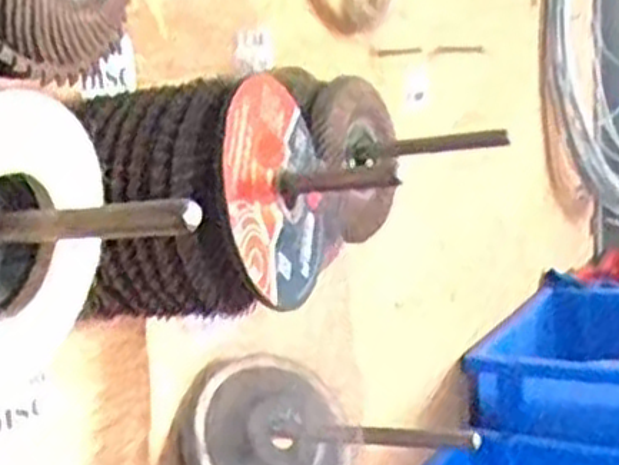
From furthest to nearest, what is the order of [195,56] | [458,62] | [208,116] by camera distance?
[458,62] > [195,56] > [208,116]

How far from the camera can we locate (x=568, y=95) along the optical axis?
1142 millimetres

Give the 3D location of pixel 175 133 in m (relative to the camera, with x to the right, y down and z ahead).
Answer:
(-0.054, -0.039, 0.395)

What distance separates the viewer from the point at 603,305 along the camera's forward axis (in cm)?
112.5

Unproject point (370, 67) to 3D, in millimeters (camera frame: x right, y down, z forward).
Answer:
(44, -117, 709)

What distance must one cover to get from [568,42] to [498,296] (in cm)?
31.9

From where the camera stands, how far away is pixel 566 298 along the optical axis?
1129 mm

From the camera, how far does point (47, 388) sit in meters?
0.437

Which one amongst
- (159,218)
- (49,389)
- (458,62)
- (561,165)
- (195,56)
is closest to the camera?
(159,218)

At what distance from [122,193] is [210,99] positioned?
0.052 m

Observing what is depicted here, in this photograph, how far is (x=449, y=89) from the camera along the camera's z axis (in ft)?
2.750

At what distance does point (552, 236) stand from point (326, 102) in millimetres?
726

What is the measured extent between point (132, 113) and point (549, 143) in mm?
805

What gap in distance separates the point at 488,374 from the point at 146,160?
0.562 meters

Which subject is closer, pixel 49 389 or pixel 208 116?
pixel 208 116

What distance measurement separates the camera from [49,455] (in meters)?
0.438

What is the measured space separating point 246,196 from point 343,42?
30.7 cm

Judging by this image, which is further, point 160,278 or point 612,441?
point 612,441

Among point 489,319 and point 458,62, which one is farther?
point 489,319

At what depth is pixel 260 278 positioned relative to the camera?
39.3cm

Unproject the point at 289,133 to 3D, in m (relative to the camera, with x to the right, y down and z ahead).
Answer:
(-0.009, -0.043, 0.434)

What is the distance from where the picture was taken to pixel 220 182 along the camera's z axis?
0.379 m

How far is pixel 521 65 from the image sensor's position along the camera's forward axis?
102.6cm
